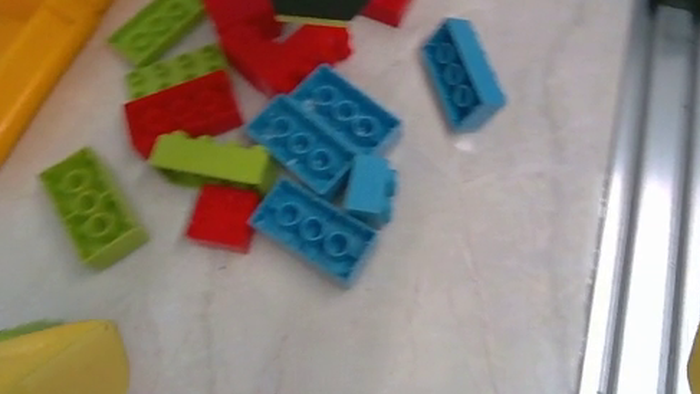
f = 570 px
When the small green brick at column 157, row 28 is dragged toward the photo's centre, which side of it trails, left or right? left
After swapping the small green brick at column 157, row 28 with the blue brick at column 463, row 81, is the blue brick at column 463, row 81 on the right or left side of the small green brick at column 157, row 28, as seen by the camera? left
Does a rightward nudge carry the blue brick at column 463, row 81 toward the centre or away from the centre of the image? away from the centre
